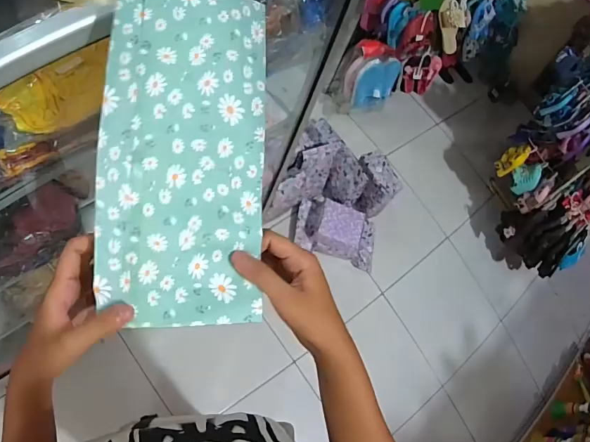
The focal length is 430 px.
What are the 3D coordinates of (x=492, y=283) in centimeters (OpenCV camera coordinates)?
(82.1, 21.9, 162.4)

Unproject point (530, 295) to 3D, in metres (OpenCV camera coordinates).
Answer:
(1.008, 0.262, 1.607)

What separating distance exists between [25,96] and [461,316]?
5.142 ft

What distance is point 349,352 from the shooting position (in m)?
0.355

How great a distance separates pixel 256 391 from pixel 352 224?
2.044 ft

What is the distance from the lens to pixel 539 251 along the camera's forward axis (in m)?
1.423

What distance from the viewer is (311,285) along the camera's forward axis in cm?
35.3

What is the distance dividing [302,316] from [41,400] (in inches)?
8.62

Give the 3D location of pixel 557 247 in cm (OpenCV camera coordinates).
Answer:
(96.2, 5.2, 135.0)

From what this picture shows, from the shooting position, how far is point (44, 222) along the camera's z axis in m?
0.645

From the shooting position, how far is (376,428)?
13.84 inches

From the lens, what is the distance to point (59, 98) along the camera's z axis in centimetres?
46.6

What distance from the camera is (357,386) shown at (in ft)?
1.151

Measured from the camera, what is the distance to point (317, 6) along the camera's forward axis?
615 mm

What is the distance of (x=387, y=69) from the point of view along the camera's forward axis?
149.1cm
